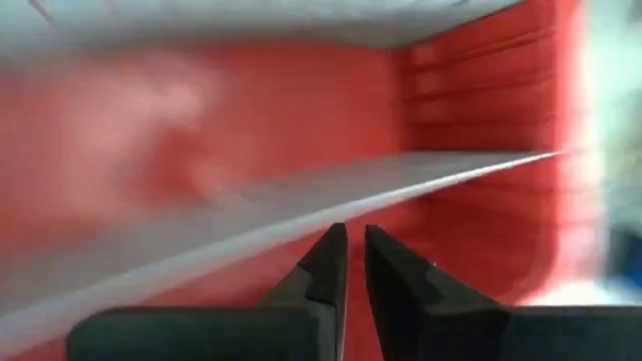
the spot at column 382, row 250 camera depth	3 inches
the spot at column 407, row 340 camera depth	3 inches
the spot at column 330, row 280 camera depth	3 inches
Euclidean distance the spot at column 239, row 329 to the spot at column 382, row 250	2 inches
